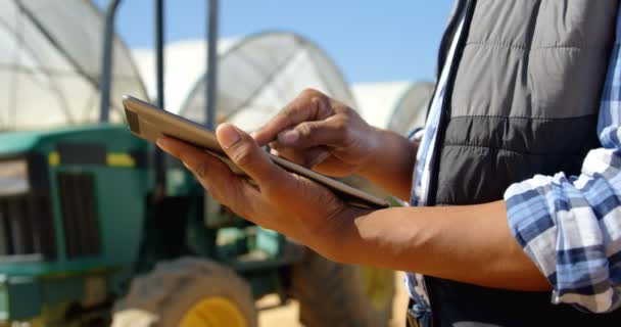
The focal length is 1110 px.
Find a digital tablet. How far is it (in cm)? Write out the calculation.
Position in the image: (206, 140)
Edges: (123, 105), (388, 205)
Apparent size = √((388 − 123)² + (205 − 105)²) = 283 px
Real size ≈ 23.0 cm
Distance = focal length × real size ÷ apparent size = 1110 × 23.0 ÷ 283 = 90.2 cm
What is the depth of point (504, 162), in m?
0.903
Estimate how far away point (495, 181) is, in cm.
90.5
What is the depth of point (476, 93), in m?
0.922
